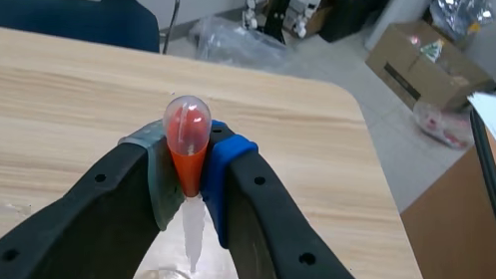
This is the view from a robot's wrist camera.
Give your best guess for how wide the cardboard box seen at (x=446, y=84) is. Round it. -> 48 cm
